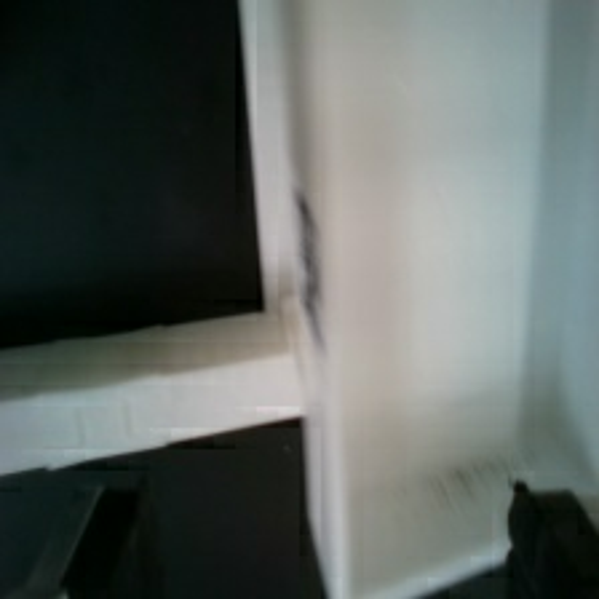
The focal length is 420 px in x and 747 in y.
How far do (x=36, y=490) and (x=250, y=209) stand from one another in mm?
139

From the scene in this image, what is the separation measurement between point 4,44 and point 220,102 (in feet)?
0.294

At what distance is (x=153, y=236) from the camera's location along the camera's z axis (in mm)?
208

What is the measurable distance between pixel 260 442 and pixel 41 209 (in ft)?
0.426

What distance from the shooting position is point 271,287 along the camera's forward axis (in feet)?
0.733

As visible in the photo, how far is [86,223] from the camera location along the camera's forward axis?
199 millimetres

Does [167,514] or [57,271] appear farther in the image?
[167,514]

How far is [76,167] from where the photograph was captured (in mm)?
193

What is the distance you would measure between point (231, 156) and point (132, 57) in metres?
0.050

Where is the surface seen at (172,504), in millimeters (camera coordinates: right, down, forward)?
(-76, 68, 244)

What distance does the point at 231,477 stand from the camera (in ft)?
0.816

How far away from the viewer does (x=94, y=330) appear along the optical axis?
0.695 feet

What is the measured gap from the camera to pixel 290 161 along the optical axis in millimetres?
208

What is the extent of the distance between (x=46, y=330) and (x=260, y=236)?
107 millimetres

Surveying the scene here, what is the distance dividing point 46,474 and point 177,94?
0.431 ft

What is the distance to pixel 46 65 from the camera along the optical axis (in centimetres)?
18.1

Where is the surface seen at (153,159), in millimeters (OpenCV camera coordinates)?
(-71, -36, 200)

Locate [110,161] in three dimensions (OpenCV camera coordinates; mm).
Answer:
(-89, -35, 196)

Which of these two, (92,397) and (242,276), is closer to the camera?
(92,397)

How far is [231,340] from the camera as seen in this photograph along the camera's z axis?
21.4cm

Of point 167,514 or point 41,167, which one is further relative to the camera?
point 167,514
